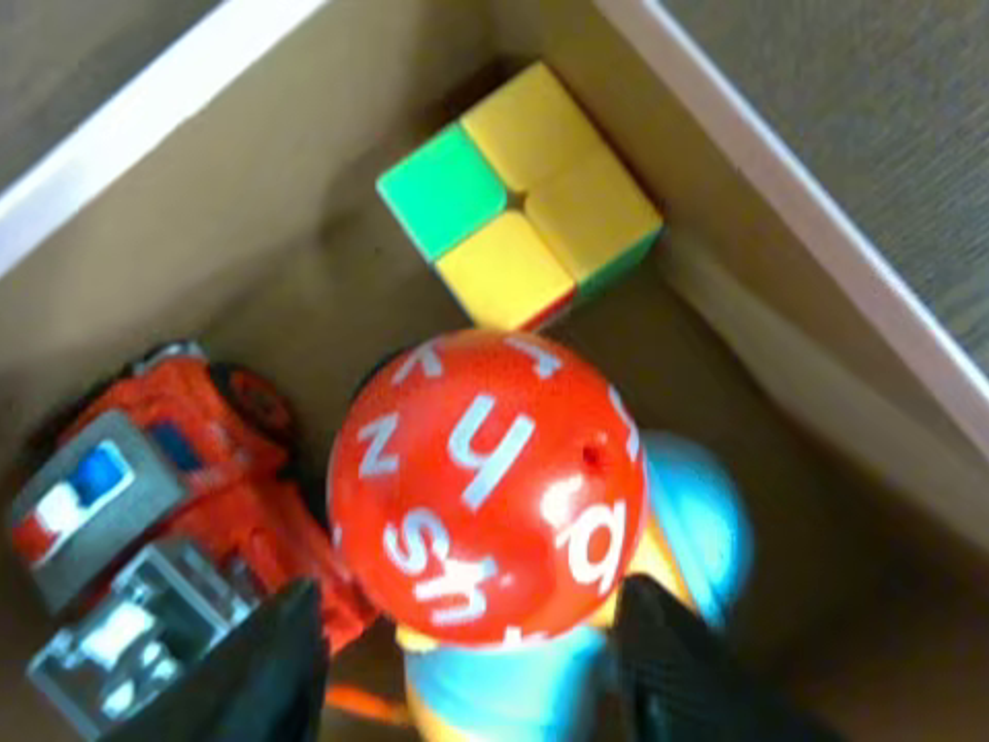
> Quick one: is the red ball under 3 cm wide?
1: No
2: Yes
1
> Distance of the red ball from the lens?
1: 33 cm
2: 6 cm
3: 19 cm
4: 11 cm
4
